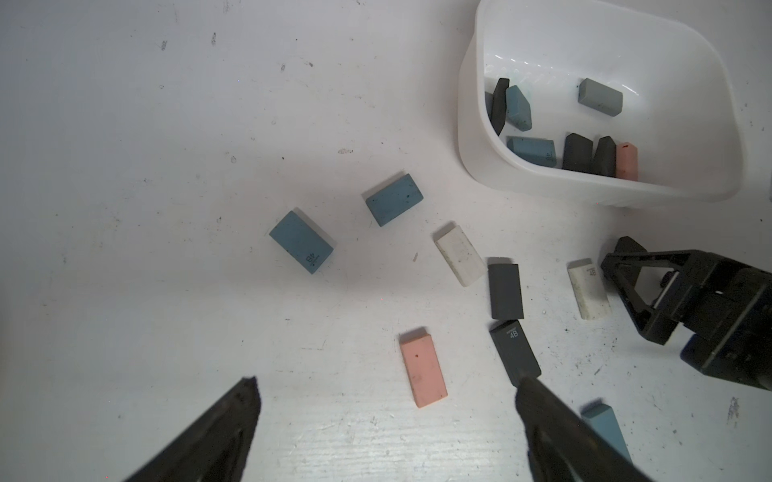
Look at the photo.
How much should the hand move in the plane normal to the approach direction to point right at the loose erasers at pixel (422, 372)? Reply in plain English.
You'd move 2.9 centimeters to the right and 9.2 centimeters down.
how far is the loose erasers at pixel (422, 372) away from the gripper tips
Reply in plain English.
About 12.3 centimeters straight-line.
